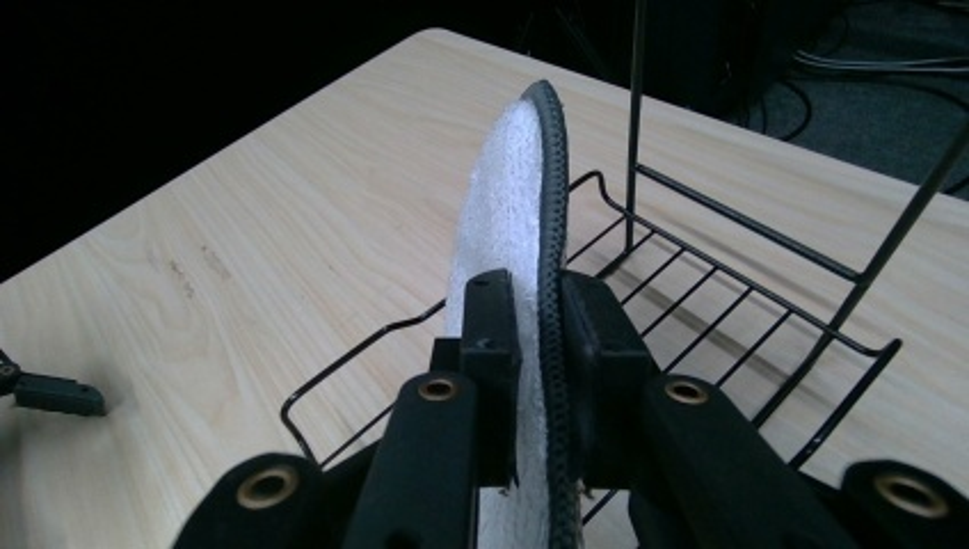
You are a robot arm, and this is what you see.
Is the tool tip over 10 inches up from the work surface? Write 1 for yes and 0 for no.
0.

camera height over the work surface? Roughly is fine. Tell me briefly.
The camera is at 9 inches.

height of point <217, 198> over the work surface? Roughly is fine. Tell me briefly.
It's 0 inches up.

